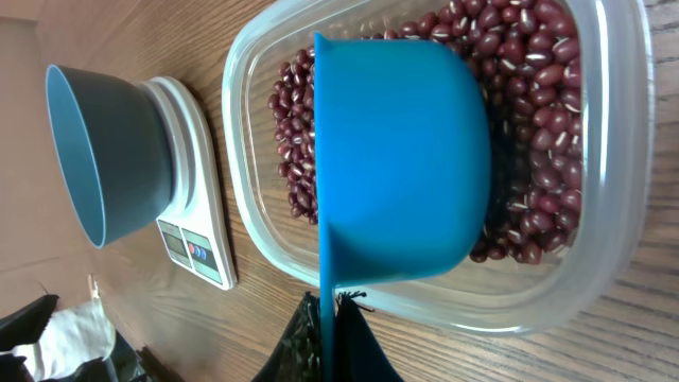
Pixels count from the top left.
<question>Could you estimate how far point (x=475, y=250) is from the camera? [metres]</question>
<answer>I'd estimate 0.126 metres.</answer>
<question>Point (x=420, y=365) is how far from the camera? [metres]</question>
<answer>Close to 0.213 metres.</answer>
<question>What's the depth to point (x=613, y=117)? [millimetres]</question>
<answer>About 71 millimetres from the camera.</answer>
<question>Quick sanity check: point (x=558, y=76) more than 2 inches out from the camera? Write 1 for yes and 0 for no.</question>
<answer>1</answer>
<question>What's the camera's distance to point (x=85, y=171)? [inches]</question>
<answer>I'd estimate 14.8 inches.</answer>
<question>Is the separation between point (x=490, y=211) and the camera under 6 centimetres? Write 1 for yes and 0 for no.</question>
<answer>0</answer>
